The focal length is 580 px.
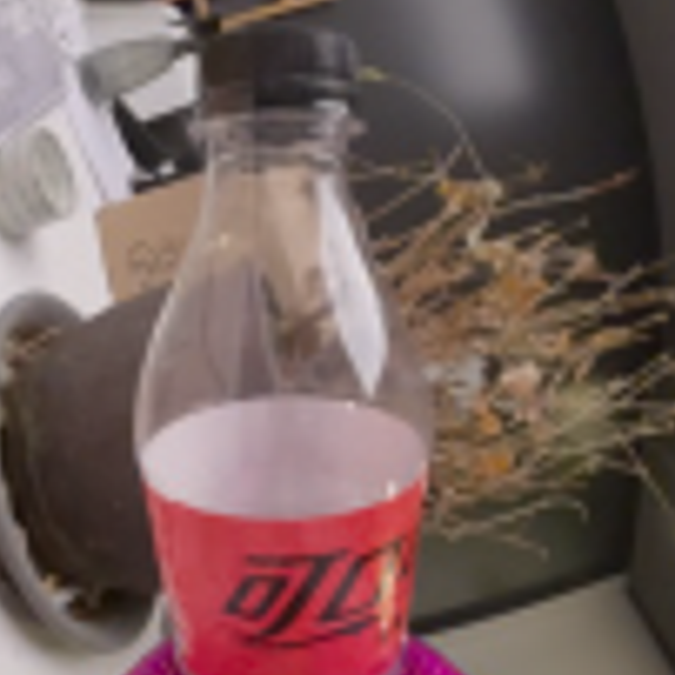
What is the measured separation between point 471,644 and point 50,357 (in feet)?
12.778

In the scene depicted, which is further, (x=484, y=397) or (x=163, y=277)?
(x=163, y=277)

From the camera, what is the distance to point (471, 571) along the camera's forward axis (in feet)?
11.261

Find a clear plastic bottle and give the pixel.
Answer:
(270, 397)

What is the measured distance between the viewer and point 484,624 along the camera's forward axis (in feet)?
11.828

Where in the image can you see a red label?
(277,537)

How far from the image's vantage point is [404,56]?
2.231 metres

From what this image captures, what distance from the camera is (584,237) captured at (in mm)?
2610

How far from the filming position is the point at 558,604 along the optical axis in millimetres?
3601

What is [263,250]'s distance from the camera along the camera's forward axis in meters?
0.084

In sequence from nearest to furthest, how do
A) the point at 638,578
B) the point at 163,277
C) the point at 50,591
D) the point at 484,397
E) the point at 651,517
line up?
the point at 50,591 → the point at 484,397 → the point at 163,277 → the point at 651,517 → the point at 638,578

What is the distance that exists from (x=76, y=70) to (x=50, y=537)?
25.40 inches

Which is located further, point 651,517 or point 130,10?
point 651,517

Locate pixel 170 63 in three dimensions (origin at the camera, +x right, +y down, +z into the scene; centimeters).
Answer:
(-22.5, -39.2, 73.4)

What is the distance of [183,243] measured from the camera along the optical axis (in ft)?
2.144

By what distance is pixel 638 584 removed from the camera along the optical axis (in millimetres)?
3442

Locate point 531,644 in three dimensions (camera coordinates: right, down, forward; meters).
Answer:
(1.338, 2.003, 3.358)

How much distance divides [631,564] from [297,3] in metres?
4.010

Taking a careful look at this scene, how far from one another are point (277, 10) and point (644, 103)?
1.704 metres
